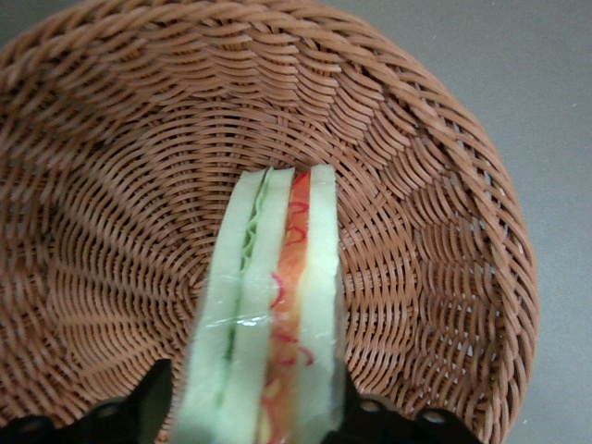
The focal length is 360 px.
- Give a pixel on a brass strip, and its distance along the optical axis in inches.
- can't see any brass strip
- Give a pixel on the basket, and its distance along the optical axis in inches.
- (111,185), 8.0 in
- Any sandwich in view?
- yes
